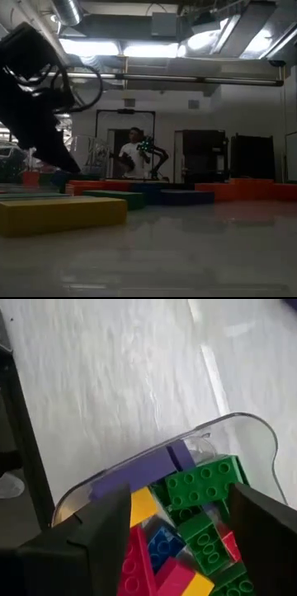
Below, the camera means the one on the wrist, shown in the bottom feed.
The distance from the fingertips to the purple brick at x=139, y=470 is 143 mm.
